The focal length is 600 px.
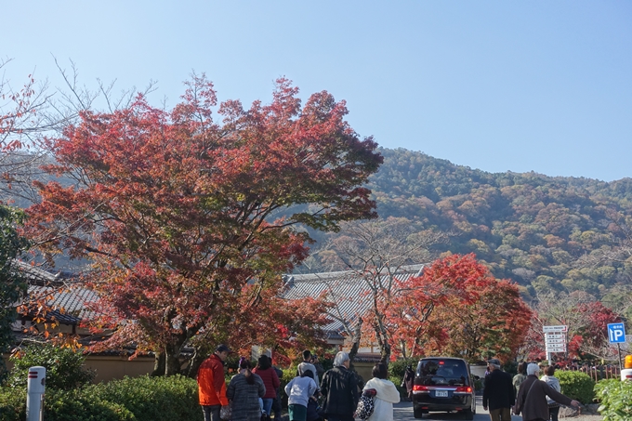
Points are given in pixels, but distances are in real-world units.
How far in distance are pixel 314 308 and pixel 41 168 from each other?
10.4m

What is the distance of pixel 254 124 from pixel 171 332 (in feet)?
18.4

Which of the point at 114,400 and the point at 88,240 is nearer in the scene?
the point at 114,400

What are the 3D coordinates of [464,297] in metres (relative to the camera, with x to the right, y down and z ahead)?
(6.76, 3.99, 27.44)

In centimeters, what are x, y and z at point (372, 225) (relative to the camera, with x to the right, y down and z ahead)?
(258, 68, 2758)

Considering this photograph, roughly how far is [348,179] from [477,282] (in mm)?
16671

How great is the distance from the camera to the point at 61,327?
59.4ft

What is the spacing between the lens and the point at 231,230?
521 inches

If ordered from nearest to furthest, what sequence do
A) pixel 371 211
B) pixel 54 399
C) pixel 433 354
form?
pixel 54 399 < pixel 371 211 < pixel 433 354

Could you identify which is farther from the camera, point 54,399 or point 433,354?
point 433,354

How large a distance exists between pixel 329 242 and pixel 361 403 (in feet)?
63.9

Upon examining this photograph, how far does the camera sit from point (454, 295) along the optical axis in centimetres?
2772

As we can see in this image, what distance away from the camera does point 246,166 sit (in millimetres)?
13141

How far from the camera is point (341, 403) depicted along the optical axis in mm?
8250

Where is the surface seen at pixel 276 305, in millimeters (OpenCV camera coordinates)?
(-1209, 2901, 18406)

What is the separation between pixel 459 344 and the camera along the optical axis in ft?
100

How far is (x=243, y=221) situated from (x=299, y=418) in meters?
5.97

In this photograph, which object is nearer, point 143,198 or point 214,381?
point 214,381

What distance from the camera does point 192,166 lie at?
1320cm

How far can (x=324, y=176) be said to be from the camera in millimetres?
13977

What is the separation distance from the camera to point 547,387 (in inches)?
350

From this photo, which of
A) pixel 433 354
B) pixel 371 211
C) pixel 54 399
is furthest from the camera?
pixel 433 354

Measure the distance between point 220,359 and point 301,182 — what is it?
5441mm
